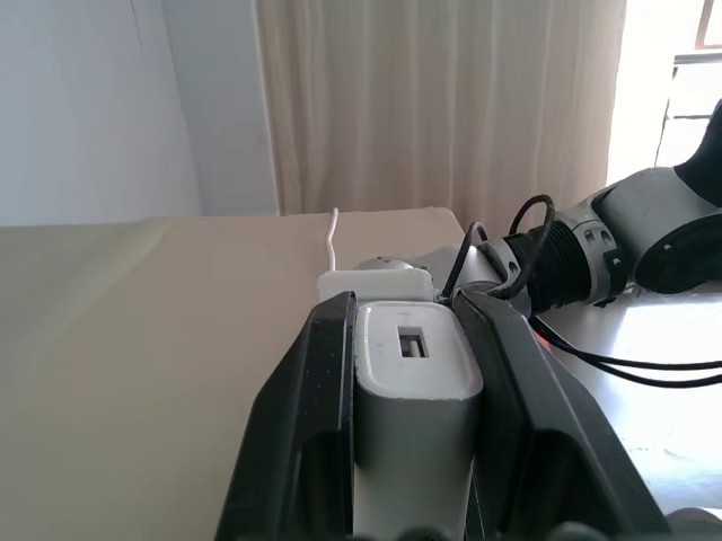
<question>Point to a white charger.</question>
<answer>(416, 362)</answer>
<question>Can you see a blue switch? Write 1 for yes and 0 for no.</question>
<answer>0</answer>
